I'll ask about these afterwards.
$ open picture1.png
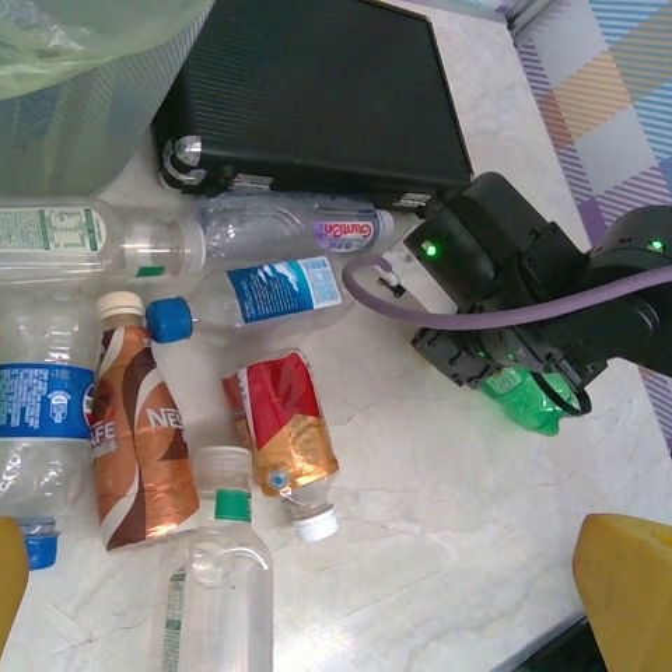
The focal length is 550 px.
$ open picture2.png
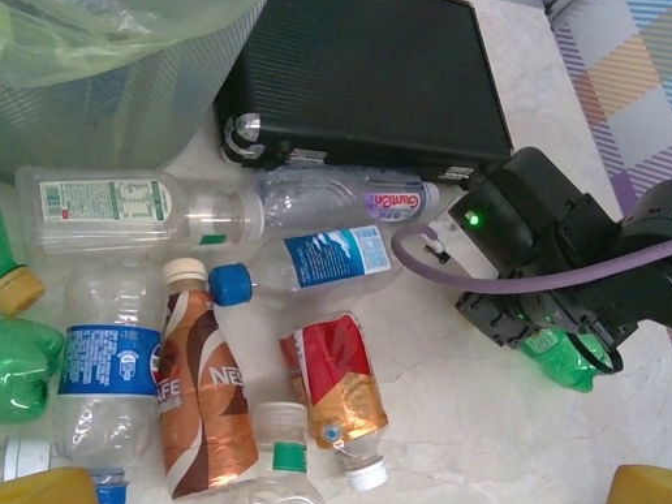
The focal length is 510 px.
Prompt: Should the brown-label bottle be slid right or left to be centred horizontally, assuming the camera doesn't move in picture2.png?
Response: right

